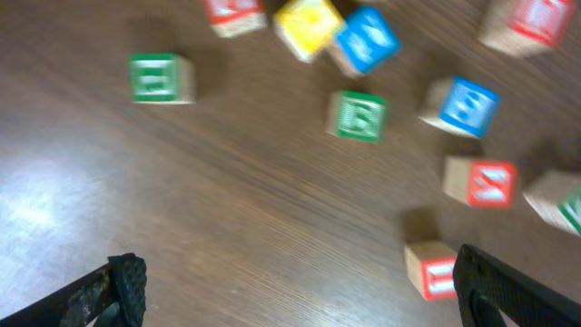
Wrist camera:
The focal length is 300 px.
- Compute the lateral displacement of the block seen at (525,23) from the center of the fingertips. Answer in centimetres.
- Right 15.1 centimetres
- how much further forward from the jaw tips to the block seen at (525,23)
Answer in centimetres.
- 13.8 centimetres
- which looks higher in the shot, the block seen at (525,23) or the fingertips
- The block seen at (525,23)
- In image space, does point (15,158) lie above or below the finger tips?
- Above
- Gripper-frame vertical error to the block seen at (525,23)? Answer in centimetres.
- Up 7.1 centimetres
